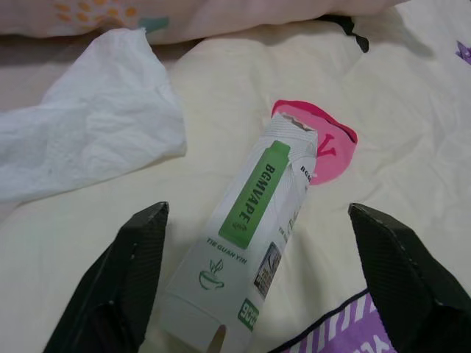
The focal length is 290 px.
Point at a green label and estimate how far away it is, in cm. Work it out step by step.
Location: (255, 195)
Edges: (244, 186), (269, 199)
Size in the image = √((269 − 244)² + (199 − 186)²) = 28 px
Actual size ≈ 1.5 cm
Distance = focal length × actual size ÷ size in the image = 290 × 1.5 ÷ 28 = 15.5 cm
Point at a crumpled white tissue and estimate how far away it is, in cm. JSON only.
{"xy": [88, 147], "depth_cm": 14.9}
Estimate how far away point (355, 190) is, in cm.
20.3
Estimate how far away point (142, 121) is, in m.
0.157
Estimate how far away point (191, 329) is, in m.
0.116
